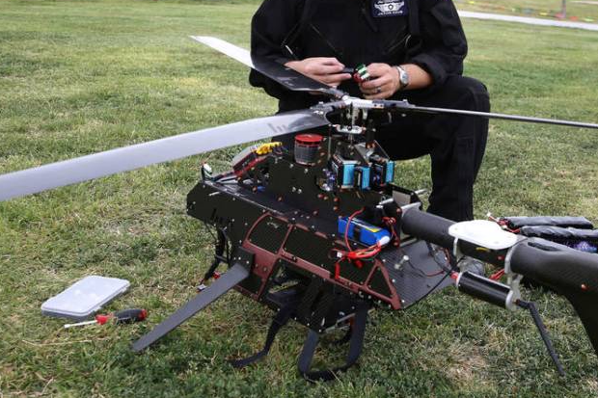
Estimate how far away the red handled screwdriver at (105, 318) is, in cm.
313.7
